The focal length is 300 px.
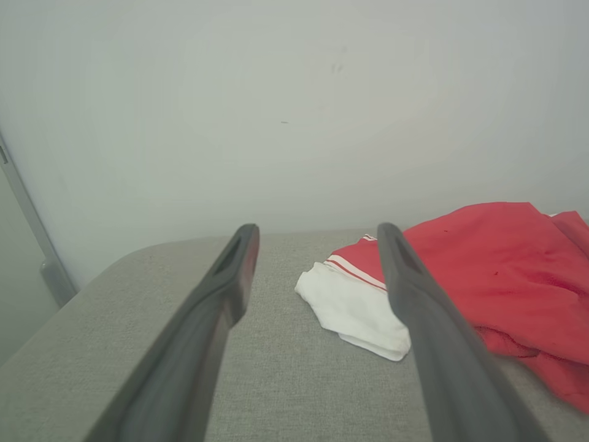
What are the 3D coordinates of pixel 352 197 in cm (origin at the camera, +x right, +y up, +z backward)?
(12.3, 4.9, -62.9)

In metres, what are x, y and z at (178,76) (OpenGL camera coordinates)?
(-0.214, 0.268, -0.570)

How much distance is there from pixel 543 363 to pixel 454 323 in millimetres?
223

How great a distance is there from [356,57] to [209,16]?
10.43 inches

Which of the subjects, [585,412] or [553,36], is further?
[553,36]

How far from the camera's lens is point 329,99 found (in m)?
0.553

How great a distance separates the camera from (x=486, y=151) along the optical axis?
0.556 m

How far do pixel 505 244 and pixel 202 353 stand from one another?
1.247 feet

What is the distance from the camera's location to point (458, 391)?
0.057m

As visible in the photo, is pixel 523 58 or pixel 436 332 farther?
pixel 523 58

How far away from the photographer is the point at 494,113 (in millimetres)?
525

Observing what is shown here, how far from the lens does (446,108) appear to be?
1.749 ft

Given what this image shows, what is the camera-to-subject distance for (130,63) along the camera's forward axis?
57.0 cm

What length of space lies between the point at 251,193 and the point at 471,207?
426mm

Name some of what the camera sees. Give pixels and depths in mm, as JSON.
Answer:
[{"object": "garment", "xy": [508, 282], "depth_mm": 266}]

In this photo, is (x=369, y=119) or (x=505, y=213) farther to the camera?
(x=369, y=119)

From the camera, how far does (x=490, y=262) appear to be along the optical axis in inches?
12.32

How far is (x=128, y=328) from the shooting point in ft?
1.136
